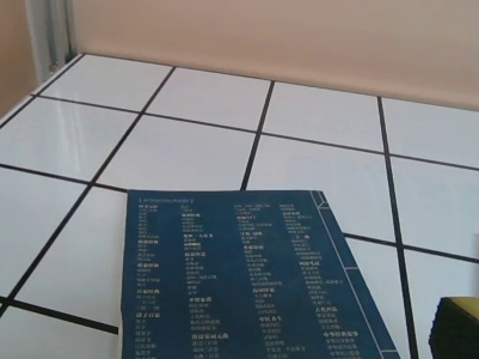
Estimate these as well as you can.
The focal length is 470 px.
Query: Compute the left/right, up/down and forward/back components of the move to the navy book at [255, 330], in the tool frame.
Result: right 0.025 m, down 0.100 m, forward 0.088 m
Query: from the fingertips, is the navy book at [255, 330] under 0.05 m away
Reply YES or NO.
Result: NO
